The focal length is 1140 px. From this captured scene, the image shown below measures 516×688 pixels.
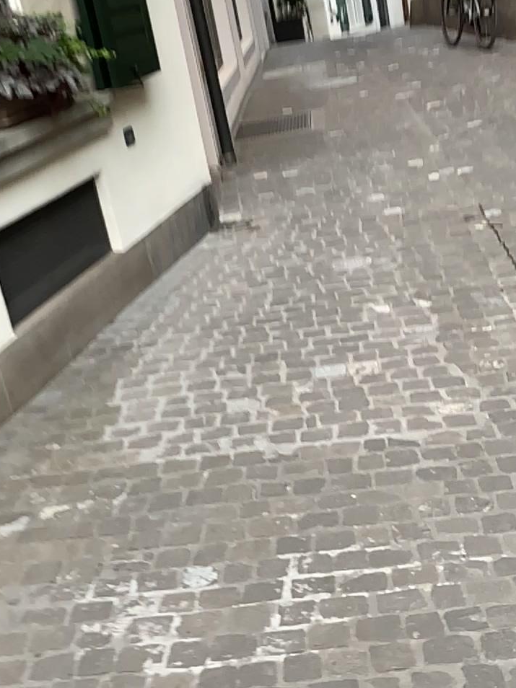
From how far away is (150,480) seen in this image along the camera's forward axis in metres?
3.33

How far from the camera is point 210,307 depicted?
190 inches

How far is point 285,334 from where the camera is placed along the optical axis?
14.3ft

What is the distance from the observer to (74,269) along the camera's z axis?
472cm

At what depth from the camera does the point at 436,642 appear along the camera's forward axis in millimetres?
2381

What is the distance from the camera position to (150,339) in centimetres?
456

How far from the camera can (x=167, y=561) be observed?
2868 millimetres

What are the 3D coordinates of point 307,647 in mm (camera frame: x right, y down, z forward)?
(106, 653, 2431)

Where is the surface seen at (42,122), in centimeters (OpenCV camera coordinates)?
(-81, -83, 438)

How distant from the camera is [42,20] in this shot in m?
4.39

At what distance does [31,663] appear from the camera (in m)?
2.51

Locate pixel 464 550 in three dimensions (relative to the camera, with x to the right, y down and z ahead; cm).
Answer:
(50, 50, 271)
